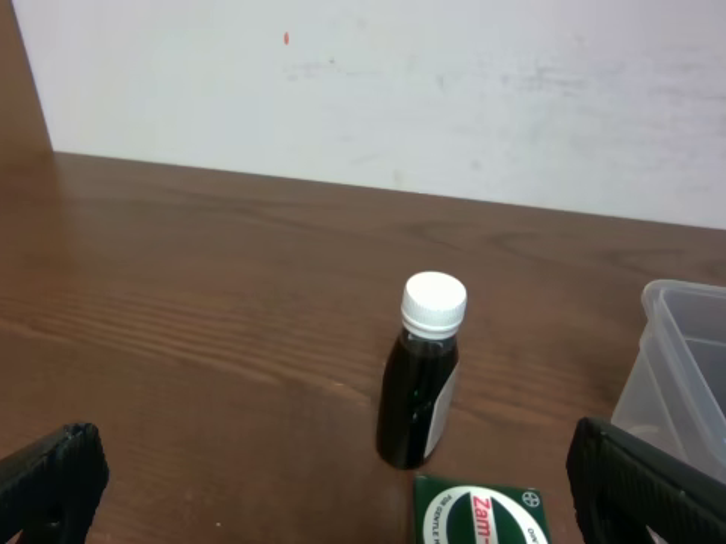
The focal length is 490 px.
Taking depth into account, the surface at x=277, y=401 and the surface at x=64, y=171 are 0.50 m apart.
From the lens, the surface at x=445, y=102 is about 0.55 m away.
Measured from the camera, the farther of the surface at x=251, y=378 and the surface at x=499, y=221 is the surface at x=499, y=221.
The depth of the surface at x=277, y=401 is 0.32 m.
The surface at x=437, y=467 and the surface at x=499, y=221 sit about 0.34 m from each other.
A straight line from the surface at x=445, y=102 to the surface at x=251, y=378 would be 0.38 m long.
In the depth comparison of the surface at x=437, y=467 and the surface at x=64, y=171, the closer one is the surface at x=437, y=467.
